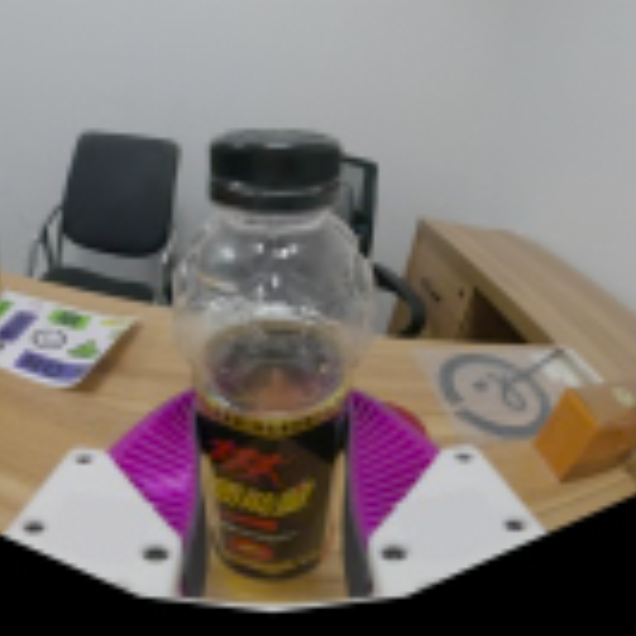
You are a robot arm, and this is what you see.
Need to know the nearer one: the spot at (284, 193) or the spot at (11, 380). Format: JSON
Answer:
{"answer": "spot at (284, 193)"}
Along the viewing direction, how far away is the green-and-white printed card near (50, 332), in inches? Format: JSON
Answer:
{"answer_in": 15.1}
Tell me whether the spot at (35, 251) is closer to the camera than the cardboard box near (585, 432). Format: JSON
Answer:
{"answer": false}
The spot at (136, 45) — depth, in inches? Format: JSON
Answer:
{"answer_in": 46.3}
Need the farther of the spot at (542, 241) and the spot at (21, 346) from the camera. Format: JSON
Answer:
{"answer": "spot at (542, 241)"}
the camera and the spot at (547, 98) less than 29 inches apart? Format: JSON
Answer:
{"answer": false}
Checking: how far is the spot at (136, 45) from the green-and-white printed card near (50, 332), in inches? Format: JSON
Answer:
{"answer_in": 52.3}
Find the real distance, not the image one, between the spot at (11, 380) and the cardboard box near (585, 432). Measure in inches. Format: JSON
Answer:
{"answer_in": 20.8}
